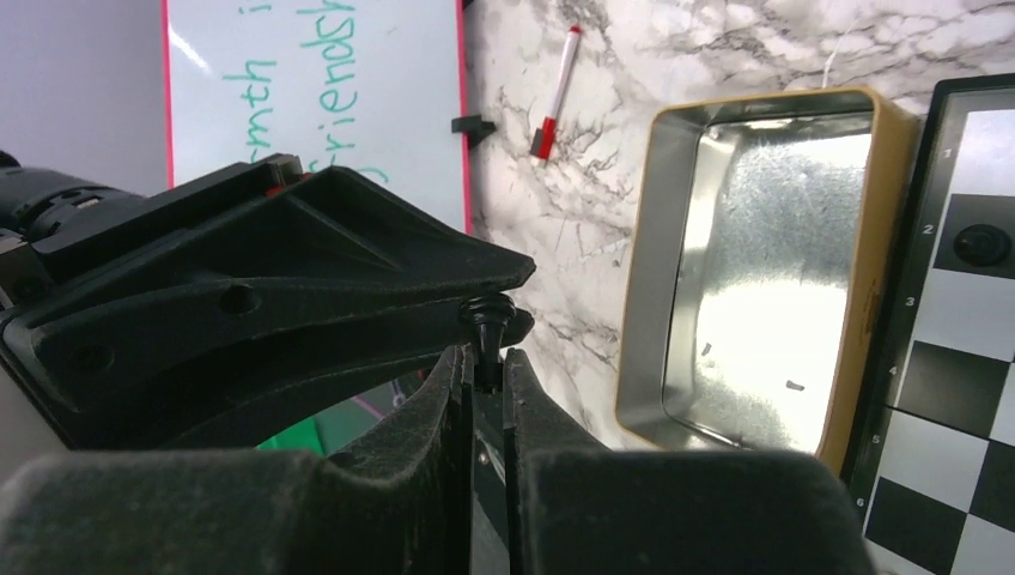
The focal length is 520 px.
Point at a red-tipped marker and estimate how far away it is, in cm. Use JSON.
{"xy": [544, 137], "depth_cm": 43.2}
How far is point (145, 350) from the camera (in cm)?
12.3
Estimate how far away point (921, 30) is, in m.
0.235
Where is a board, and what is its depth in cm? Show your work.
Location: (322, 80)
Opposite edges: (166, 115), (462, 115)
Size in the image = 462 - 166 = 296 px
Physical size ≈ 29.1 cm
Distance = focal length · physical size / size in the image = 520 · 29.1 / 296 = 51.1 cm
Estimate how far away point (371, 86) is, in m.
0.506
